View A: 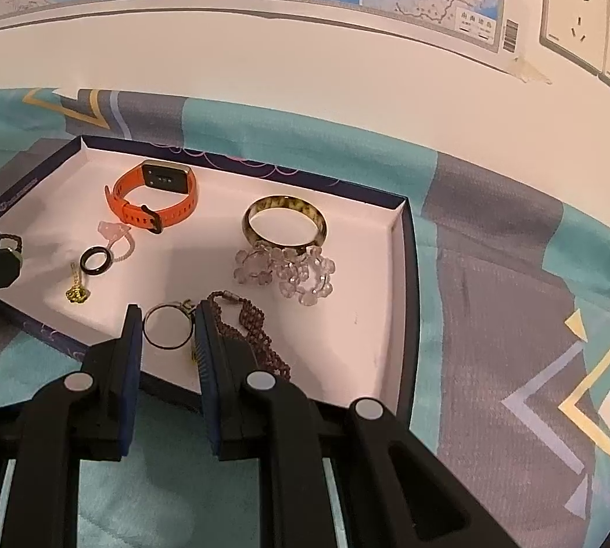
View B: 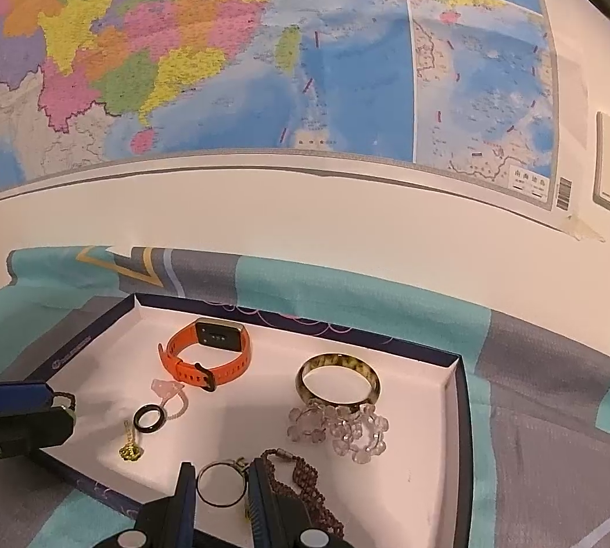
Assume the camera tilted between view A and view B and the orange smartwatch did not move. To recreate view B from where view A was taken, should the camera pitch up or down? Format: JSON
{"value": "up"}
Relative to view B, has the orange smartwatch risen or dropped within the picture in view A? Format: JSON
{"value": "risen"}
